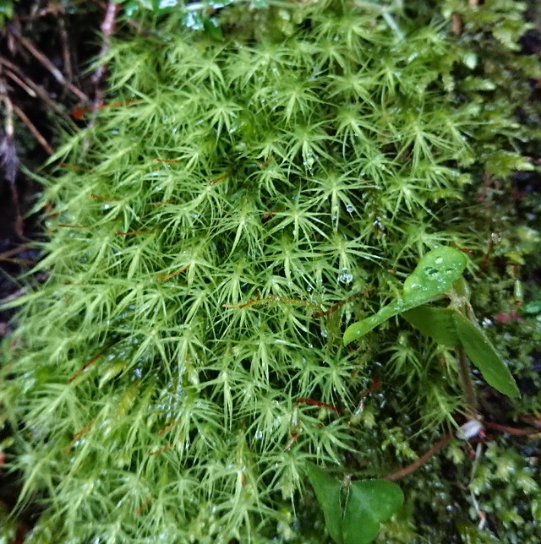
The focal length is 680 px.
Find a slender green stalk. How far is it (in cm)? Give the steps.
Position in the image: (467, 383)
Endpoints: (459, 345), (473, 418)
Size in pixels = √((473 - 459)² + (418 - 345)²) = 74 px
Physical size ≈ 1.4 cm
Depth = focal length × physical size / size in pixels = 680 × 1.4 / 74 = 12.9 cm
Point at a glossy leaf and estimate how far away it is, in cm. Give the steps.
Position in the image: (417, 288)
Endpoints: (344, 344), (461, 253)
Size in pixels = √((461 - 344)² + (344 - 253)²) = 148 px
Physical size ≈ 2.4 cm
Depth = focal length × physical size / size in pixels = 680 × 2.4 / 148 = 11.0 cm
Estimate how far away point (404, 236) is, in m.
0.13
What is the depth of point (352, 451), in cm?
12.9
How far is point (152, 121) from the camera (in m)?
0.15
